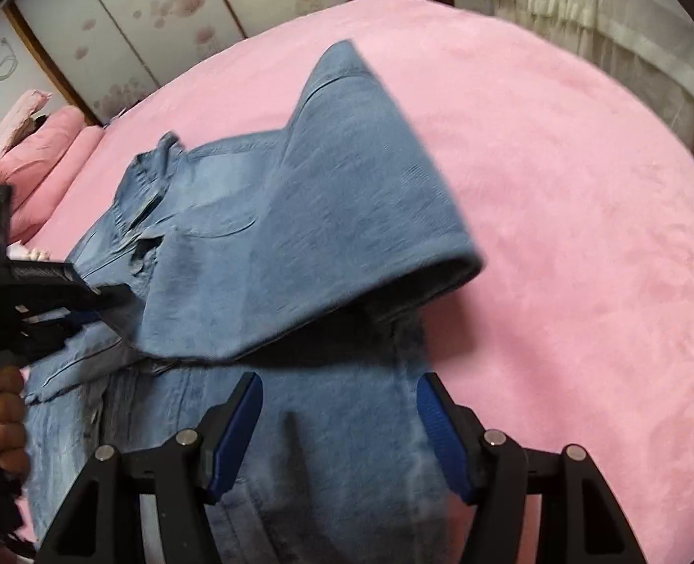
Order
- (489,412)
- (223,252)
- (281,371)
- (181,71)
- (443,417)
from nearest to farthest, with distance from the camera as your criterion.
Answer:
(443,417), (489,412), (281,371), (223,252), (181,71)

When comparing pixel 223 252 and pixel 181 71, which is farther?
pixel 181 71

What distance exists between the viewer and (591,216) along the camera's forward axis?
0.501ft

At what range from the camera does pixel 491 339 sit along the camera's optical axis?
0.465 ft

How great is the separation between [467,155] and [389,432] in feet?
0.67

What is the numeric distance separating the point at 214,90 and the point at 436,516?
793 millimetres

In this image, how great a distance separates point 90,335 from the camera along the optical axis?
0.779 ft

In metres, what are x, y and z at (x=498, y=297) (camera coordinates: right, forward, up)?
(0.083, 0.151, -0.008)

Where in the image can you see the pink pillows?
(49,152)

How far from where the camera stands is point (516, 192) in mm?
179

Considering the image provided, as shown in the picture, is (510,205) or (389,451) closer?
(389,451)

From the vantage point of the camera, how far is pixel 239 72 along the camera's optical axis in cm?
57.2

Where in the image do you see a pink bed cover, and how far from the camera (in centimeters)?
[560, 206], 16.4 centimeters

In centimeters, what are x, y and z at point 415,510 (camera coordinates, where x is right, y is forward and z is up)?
(3.3, 10.7, -10.5)

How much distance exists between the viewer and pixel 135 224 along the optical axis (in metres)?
0.31

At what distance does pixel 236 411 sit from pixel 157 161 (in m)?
0.41

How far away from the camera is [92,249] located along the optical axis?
33.2 centimetres

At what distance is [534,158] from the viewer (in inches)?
7.46

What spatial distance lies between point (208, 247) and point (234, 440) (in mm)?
193
